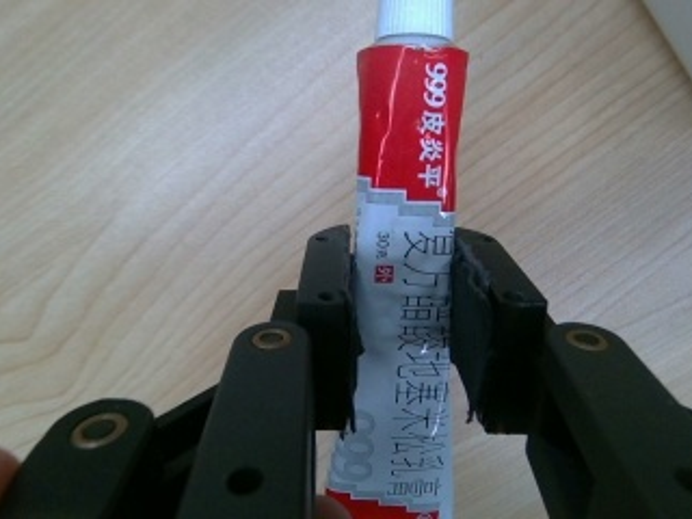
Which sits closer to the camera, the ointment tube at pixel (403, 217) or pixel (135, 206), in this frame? The ointment tube at pixel (403, 217), I think.
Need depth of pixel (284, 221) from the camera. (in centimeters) Close to 16.2 centimeters.
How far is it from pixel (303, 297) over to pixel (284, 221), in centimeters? Close to 8.4 centimeters.
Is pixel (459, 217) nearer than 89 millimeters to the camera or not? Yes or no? no
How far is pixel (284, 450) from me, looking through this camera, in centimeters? About 5.4 centimeters.
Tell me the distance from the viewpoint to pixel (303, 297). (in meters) It's roughly 0.081 meters from the lens.
